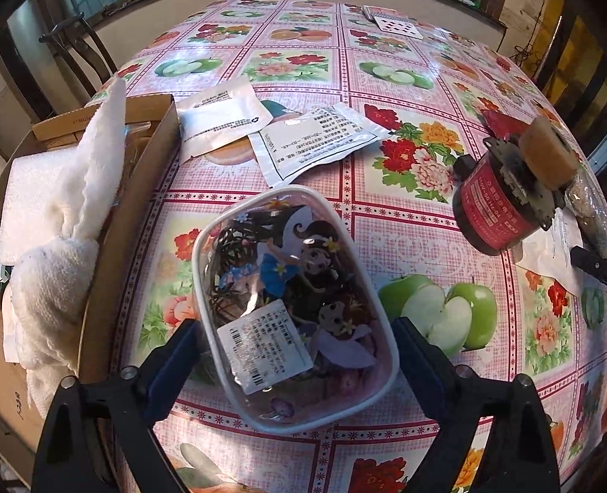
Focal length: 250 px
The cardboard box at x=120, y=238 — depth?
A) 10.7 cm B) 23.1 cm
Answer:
A)
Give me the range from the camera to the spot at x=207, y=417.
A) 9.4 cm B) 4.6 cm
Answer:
A)
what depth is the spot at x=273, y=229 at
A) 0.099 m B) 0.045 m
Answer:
A)
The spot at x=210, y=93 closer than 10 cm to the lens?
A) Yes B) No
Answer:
B)
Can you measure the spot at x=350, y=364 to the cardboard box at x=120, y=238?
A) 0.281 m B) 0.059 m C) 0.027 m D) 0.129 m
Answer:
D)
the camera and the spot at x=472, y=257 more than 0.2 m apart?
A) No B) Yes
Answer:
A)
